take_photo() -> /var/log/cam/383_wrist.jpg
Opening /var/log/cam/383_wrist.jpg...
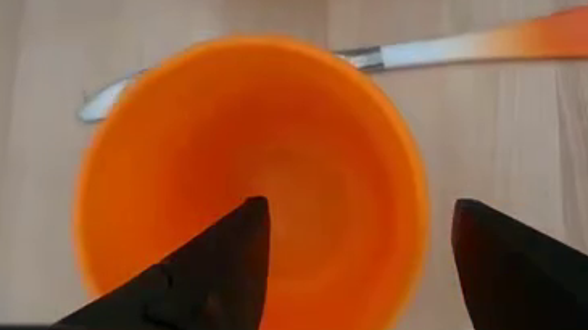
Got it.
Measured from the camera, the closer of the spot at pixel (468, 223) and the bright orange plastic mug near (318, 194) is the spot at pixel (468, 223).
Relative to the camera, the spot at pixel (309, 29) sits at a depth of 22.0 cm.
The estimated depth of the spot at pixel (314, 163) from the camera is 20.2 cm.
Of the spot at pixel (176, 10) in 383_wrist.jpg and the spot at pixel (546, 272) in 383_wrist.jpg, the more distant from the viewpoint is the spot at pixel (176, 10) in 383_wrist.jpg.
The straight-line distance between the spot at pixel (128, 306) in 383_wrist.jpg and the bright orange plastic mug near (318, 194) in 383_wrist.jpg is 14.3 cm.
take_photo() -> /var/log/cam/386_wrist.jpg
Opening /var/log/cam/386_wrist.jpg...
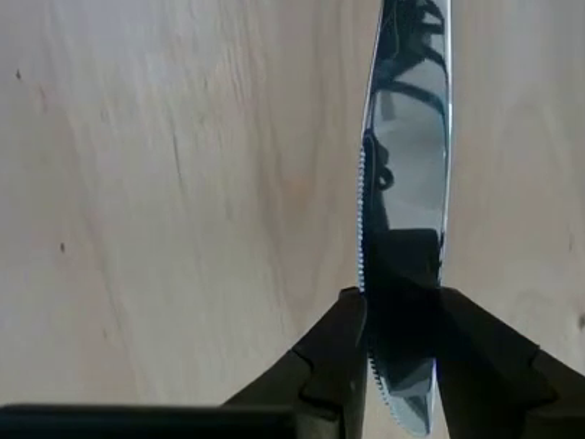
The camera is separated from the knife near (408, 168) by 8.5 cm.
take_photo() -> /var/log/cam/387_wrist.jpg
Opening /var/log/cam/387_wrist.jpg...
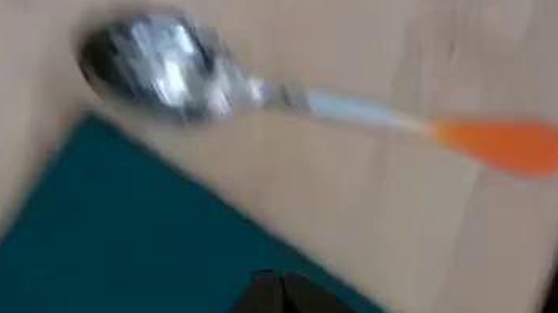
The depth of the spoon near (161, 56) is 19.1 cm.
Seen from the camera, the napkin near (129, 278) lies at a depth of 20.2 cm.
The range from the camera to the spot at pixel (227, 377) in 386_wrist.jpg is 14.3 cm.
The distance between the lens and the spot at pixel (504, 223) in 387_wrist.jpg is 23.7 cm.
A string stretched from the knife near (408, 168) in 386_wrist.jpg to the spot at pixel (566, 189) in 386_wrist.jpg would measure 7.1 cm.
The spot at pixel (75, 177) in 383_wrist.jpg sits 22.1 cm from the camera.
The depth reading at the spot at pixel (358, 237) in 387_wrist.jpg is 22.6 cm.
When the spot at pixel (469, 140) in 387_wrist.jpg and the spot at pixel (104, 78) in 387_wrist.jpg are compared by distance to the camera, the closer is the spot at pixel (104, 78) in 387_wrist.jpg.
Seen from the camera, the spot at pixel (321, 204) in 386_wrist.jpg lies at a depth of 13.2 cm.
